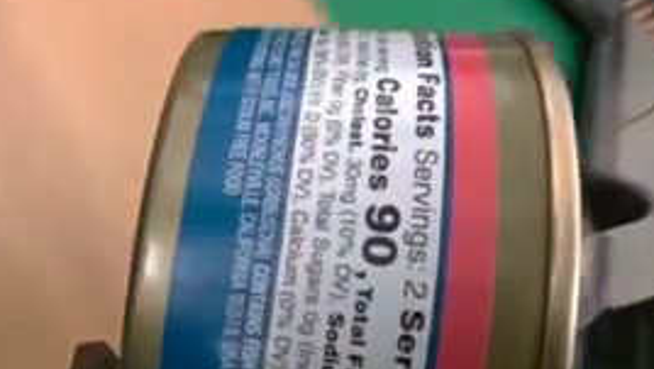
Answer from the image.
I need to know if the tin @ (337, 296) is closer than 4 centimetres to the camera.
No.
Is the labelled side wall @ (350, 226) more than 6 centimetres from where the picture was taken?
Yes.
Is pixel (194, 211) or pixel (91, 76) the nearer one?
Pixel (194, 211).
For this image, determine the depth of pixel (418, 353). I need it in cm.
Approximately 8.0 centimetres.
